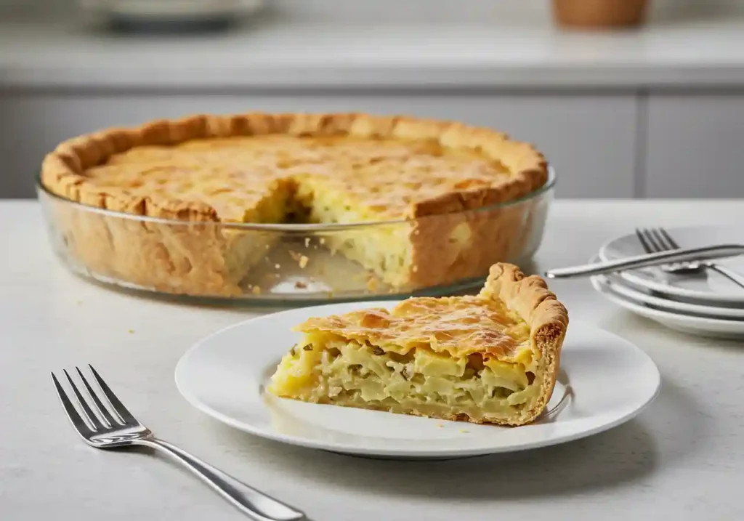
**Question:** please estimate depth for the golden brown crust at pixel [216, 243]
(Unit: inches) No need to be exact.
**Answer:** From where the picture was taken, the golden brown crust at pixel [216, 243] is about 35 inches away.

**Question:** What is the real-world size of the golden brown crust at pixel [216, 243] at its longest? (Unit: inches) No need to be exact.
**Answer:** Measured along its longest side, the golden brown crust at pixel [216, 243] is about 10 inches.

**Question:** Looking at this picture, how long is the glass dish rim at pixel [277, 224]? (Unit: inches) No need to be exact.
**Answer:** The estimated length of the glass dish rim at pixel [277, 224] is 11 inches.

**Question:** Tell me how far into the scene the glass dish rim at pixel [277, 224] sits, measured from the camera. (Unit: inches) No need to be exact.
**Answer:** Looking through the camera, the glass dish rim at pixel [277, 224] is about 35 inches away.

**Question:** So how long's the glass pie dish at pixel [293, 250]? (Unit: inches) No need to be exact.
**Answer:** The maximum extent of the glass pie dish at pixel [293, 250] is roughly 10 inches.

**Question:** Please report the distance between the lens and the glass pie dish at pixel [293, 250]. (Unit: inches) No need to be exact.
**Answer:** Relative to the camera, the glass pie dish at pixel [293, 250] sits at a depth of 35 inches.

